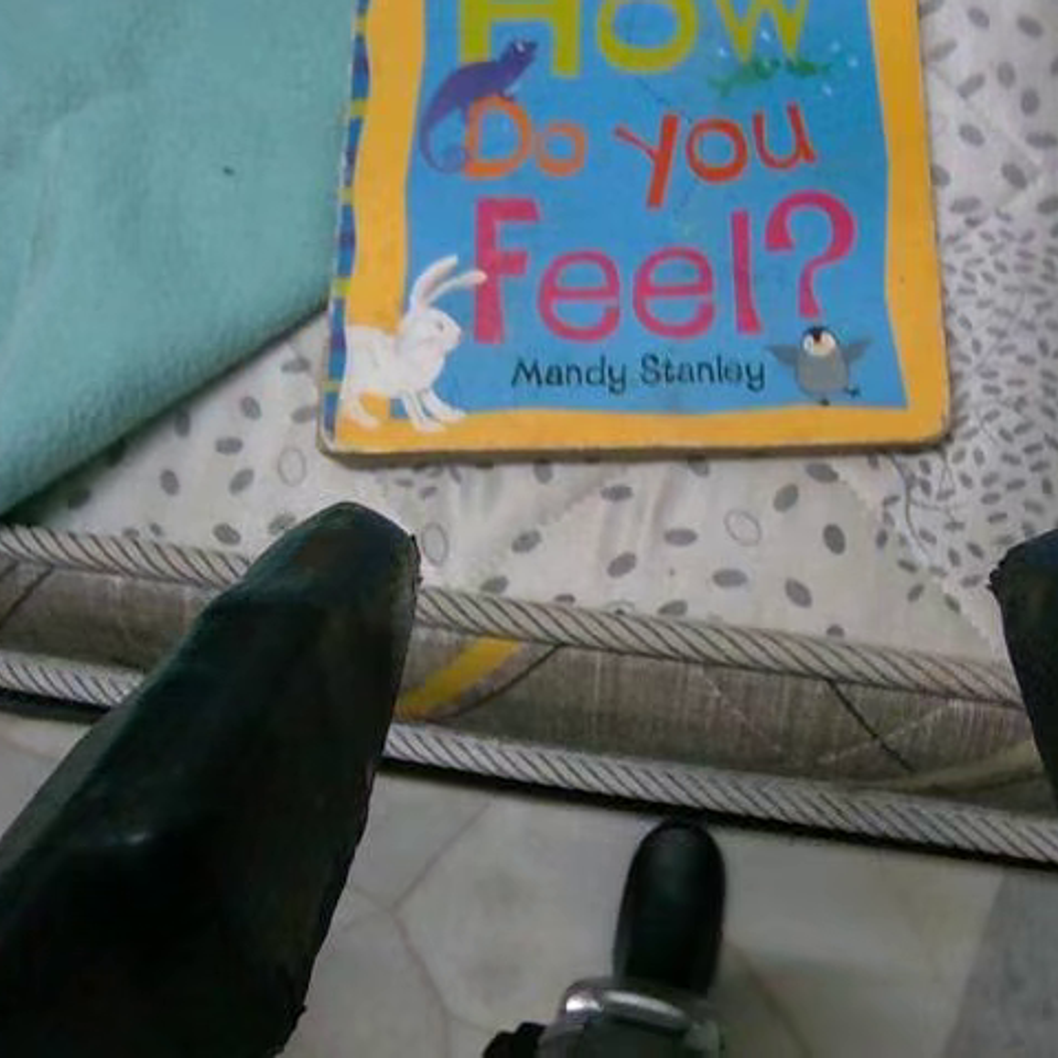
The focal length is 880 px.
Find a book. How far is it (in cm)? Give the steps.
Location: (638, 223)
Edges: (338, 228), (935, 228)
Apparent size = 935 - 338 = 597 px
Actual size: about 18.6 cm
Distance from the camera = focal length * actual size / apparent size = 880 * 18.6 / 597 = 27.4 cm
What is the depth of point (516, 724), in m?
0.27
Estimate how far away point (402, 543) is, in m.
0.10
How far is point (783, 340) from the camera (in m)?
0.26
